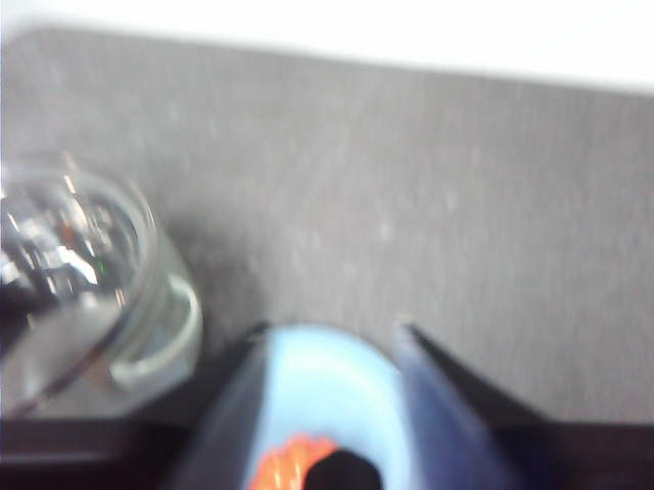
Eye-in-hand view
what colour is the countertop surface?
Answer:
Brownish grey
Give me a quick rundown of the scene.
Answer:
A speckled surface fills most of the view, with a clear, shiny glass-like container on the left. Near the bottom centre there's a round pale item with something bright in it, partly hidden by the dark gripper. The top edge of the view is plain white.
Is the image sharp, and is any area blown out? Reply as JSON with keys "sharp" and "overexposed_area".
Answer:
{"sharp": false, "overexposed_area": "top edge"}
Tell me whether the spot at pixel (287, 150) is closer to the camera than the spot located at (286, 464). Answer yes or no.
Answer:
no
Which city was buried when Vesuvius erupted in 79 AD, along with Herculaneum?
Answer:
Pompeii was buried in that eruption.
